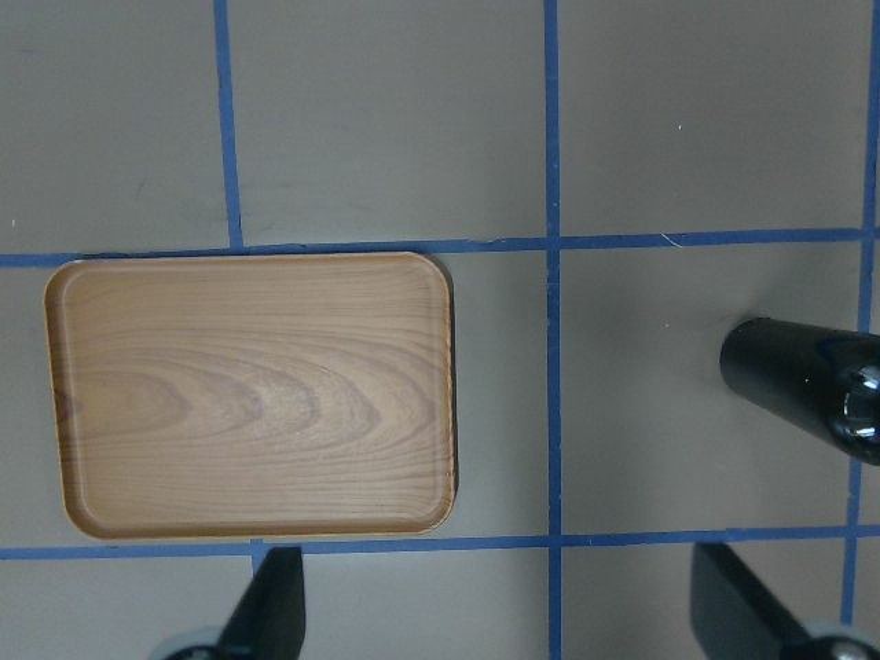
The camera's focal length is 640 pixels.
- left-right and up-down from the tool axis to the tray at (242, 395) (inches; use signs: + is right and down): [-6.9, 1.2]
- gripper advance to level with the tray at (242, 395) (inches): 13.4
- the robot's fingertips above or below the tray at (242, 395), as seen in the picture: below
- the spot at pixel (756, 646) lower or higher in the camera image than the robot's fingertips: lower
